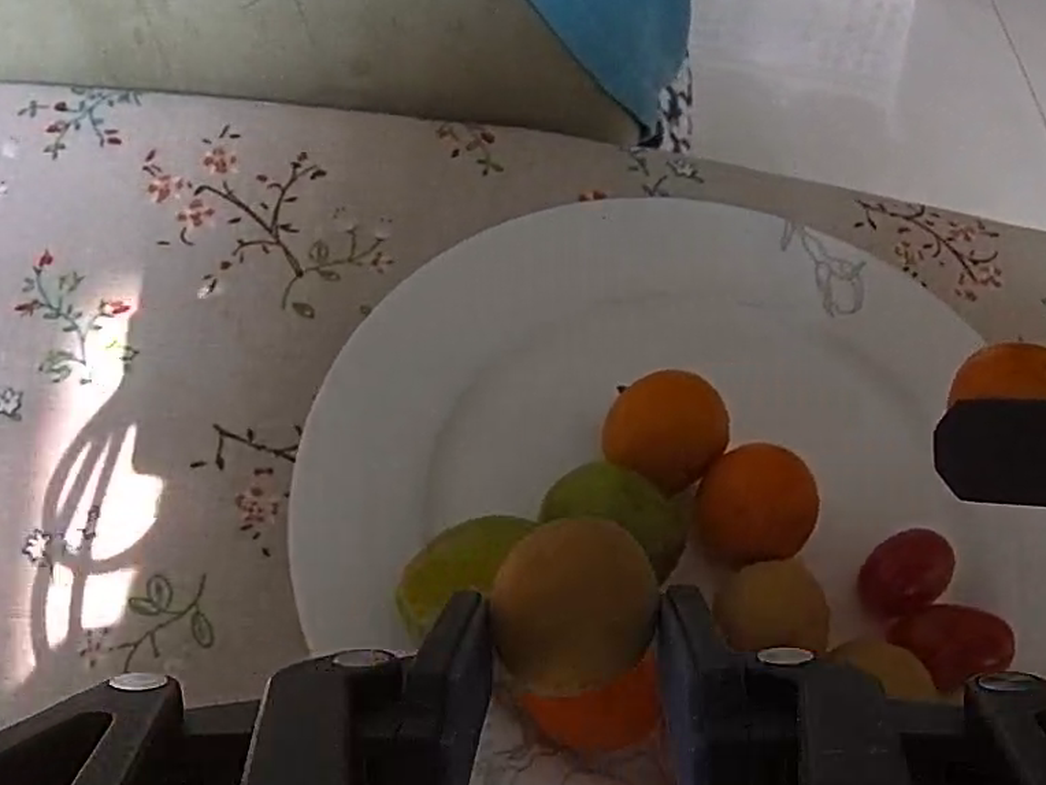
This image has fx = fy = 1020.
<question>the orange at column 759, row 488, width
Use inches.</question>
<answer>1.1 inches</answer>
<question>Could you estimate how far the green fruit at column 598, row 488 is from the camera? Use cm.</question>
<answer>22.2 centimeters</answer>
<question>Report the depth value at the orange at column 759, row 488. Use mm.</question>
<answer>230 millimeters</answer>
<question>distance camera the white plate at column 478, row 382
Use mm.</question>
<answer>262 millimeters</answer>
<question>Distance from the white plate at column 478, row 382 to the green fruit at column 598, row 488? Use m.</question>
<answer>0.055 meters</answer>
